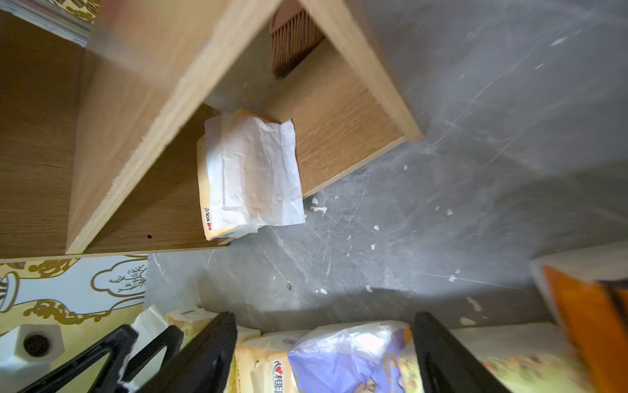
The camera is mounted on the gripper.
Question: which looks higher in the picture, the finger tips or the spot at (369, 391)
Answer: the finger tips

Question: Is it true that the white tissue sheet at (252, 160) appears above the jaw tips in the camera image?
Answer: yes

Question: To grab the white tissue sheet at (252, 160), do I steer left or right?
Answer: left

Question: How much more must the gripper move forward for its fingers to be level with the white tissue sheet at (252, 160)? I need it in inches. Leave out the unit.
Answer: 6.5

